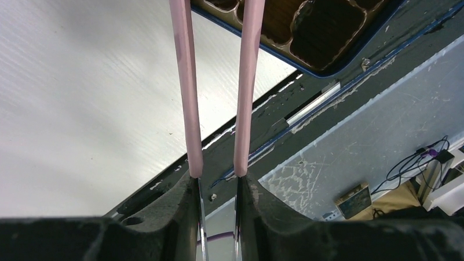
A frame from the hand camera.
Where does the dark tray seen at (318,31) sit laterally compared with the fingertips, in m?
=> 0.063 metres to the right
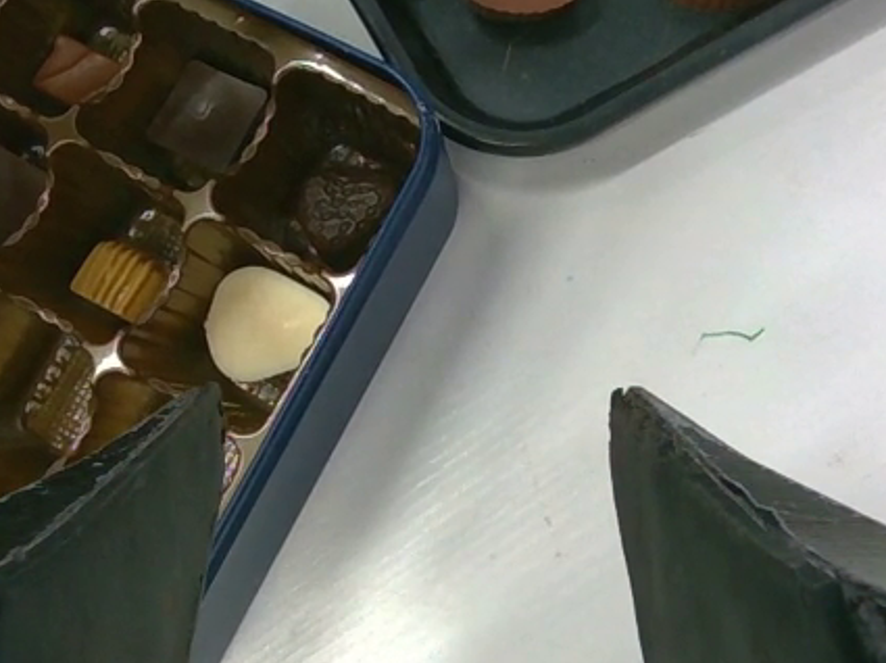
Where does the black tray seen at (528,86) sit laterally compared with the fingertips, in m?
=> 0.032 metres to the right
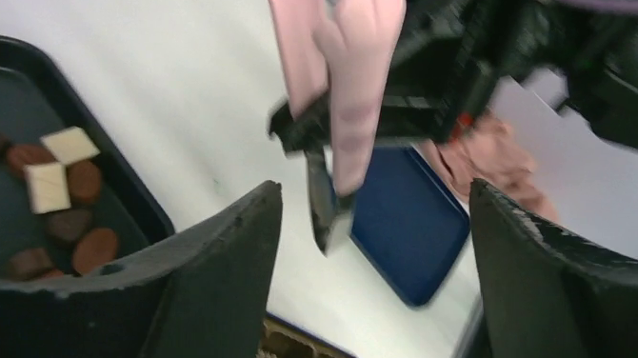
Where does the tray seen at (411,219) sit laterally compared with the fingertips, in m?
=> 0.043 metres to the right
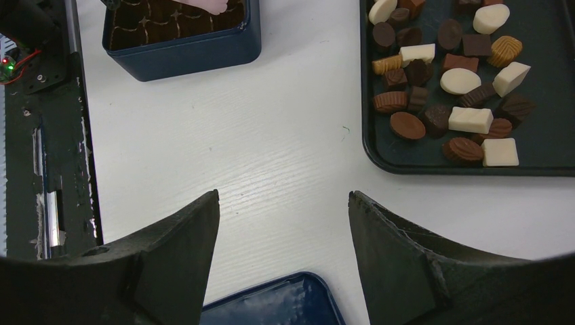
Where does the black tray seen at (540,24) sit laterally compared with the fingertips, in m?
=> 0.285 metres to the right
